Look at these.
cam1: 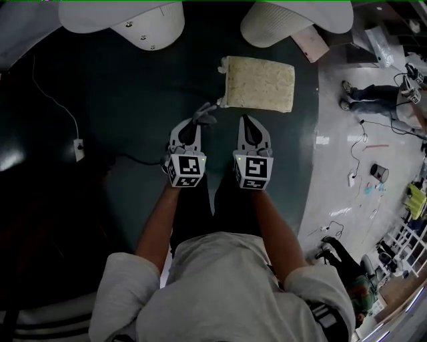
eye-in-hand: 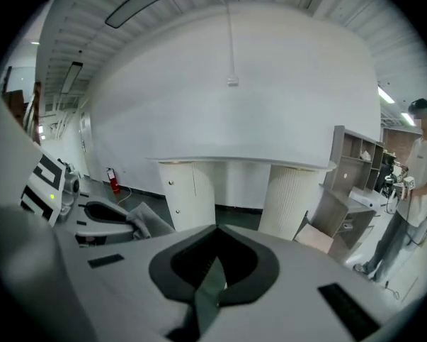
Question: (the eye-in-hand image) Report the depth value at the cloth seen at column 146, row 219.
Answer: Approx. 0.146 m.

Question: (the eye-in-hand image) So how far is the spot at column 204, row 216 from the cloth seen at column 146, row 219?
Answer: Approx. 0.690 m.

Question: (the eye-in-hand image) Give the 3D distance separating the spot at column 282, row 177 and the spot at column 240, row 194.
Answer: Approx. 0.623 m.

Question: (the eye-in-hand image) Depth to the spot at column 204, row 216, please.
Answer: Approx. 0.779 m.

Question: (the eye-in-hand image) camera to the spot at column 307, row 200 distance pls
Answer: Approx. 0.454 m.

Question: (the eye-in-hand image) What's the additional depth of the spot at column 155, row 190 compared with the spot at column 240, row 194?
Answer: Approx. 0.307 m.

